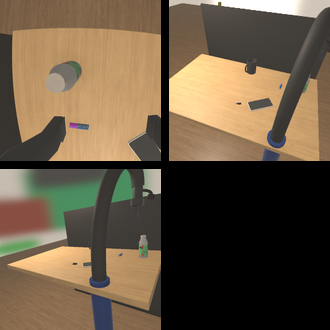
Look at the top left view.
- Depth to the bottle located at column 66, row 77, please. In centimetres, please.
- In camera coordinates, the bottle located at column 66, row 77 has a depth of 22.4 centimetres.
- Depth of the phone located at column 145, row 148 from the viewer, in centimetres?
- From the lens, the phone located at column 145, row 148 is about 35.5 centimetres away.
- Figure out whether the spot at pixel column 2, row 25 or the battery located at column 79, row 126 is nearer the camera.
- From the camera's viewpoint, the closer of the battery located at column 79, row 126 and the spot at pixel column 2, row 25 is the battery located at column 79, row 126.
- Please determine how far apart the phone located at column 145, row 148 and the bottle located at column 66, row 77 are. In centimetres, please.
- Measured in 3D, the distance from the phone located at column 145, row 148 to the bottle located at column 66, row 77 is 32.1 centimetres.
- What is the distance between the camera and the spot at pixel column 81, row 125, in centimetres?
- The spot at pixel column 81, row 125 lies at roughly 35.7 centimetres from the camera.
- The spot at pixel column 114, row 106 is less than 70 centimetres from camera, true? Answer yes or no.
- yes
